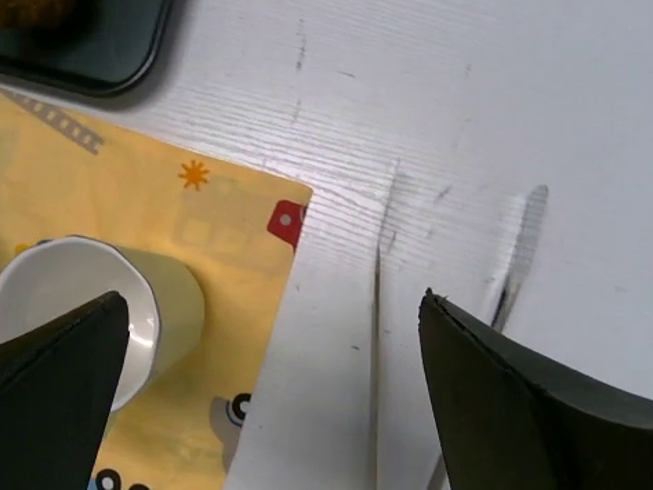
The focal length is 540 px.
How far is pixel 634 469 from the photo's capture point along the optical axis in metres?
0.058

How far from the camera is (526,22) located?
34.4cm

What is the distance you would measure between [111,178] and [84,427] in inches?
10.34

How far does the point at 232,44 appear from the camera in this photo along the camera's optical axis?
0.352 meters

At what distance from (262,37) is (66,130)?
0.476 feet

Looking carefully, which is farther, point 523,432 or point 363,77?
point 363,77

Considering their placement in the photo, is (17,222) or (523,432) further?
(17,222)

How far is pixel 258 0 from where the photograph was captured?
13.86 inches

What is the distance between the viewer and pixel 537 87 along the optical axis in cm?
34.2

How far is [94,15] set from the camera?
0.355 m

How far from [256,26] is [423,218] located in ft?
0.543

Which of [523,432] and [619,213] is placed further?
[619,213]

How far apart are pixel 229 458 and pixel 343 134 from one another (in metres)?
0.218

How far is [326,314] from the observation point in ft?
1.118

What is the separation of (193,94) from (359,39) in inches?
4.46

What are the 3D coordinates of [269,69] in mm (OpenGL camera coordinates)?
(-37, 114, -350)

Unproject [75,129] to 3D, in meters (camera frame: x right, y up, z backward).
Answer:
(-0.168, 0.078, -0.352)

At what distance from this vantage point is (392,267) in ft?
1.117

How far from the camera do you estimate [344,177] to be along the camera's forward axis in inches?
13.56

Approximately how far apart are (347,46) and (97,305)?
0.271m

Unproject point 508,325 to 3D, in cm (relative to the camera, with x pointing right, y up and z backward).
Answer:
(11.1, -4.9, -33.5)
